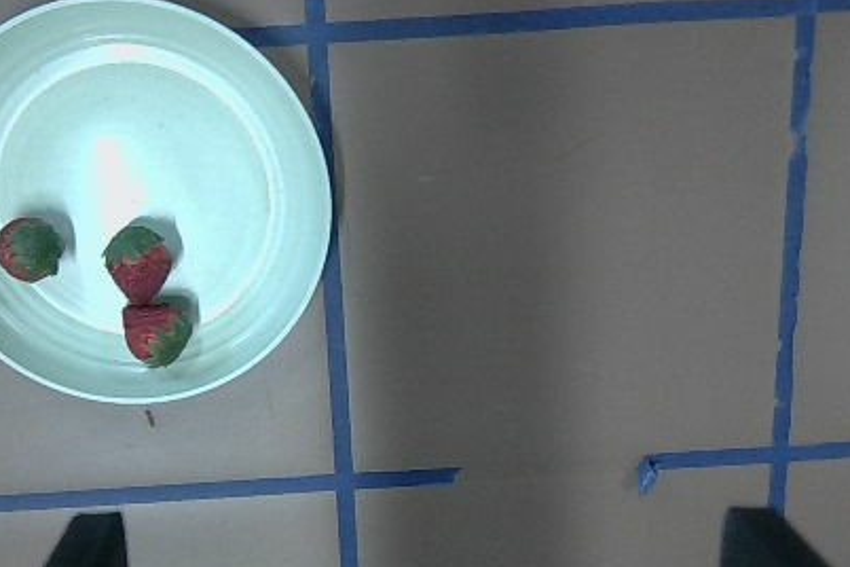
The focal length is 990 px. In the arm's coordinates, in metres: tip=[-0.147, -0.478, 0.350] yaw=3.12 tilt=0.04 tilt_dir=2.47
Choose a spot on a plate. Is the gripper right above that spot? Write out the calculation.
Plate: at (106, 111)
Spot straight below the gripper: (365, 214)
Error right in the image: about -0.125 m
Error up in the image: about 0.054 m
Image right, in the arm's axes = (cos(yaw), sin(yaw)) = (cos(3.12), sin(3.12)) = (-1.000, 0.022)
Image up, in the arm's axes = (-sin(yaw), cos(yaw)) = (-0.022, -1.000)
Move = error right * image right + error up * image up = -0.125 * (-1.000, 0.022) + 0.054 * (-0.022, -1.000) = (0.124, -0.057) m
New position = tip + move = (-0.147, -0.478) + (0.124, -0.057) = (-0.023, -0.535) m
Length of the move = sqrt(0.124^2 + (-0.057)^2) = 0.136 m
Lined up (within 0.02 m)? 0.136 >= 0.02, so no
